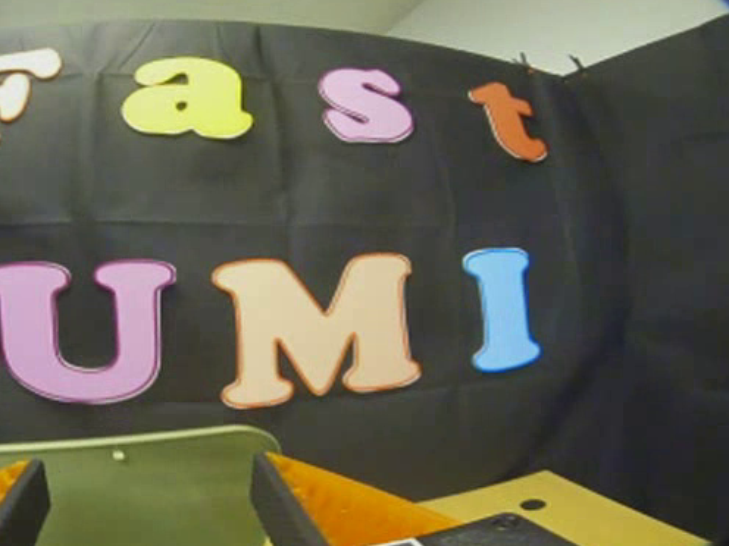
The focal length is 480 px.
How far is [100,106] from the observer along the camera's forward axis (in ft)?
2.379

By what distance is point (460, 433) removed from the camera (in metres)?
0.920

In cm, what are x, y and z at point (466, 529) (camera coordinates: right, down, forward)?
(3.1, 6.4, 9.1)

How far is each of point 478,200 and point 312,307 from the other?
45.2 centimetres

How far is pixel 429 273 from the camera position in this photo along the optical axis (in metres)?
0.923

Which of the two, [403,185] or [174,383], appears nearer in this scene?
[174,383]

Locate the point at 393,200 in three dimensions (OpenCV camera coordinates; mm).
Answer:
(64, -160, 922)

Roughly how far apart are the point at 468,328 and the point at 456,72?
650 mm

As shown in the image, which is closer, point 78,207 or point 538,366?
point 78,207

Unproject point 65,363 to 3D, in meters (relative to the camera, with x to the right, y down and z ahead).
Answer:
(-0.485, 0.179, 0.634)

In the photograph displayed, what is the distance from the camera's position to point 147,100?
771mm

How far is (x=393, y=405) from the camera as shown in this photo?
87.0cm

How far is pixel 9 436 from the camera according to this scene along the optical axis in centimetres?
57.6

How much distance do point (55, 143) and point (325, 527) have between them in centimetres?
86.8

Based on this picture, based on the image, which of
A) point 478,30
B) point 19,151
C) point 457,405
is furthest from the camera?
point 478,30

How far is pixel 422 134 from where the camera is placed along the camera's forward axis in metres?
0.967

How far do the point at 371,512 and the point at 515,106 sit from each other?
1131 mm

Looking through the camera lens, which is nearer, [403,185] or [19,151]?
[19,151]

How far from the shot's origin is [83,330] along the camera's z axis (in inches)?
25.73

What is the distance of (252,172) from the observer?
2.712ft

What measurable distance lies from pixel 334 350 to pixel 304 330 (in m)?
0.069

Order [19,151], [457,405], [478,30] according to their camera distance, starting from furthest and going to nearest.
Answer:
[478,30]
[457,405]
[19,151]

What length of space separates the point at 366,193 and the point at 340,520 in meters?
0.839
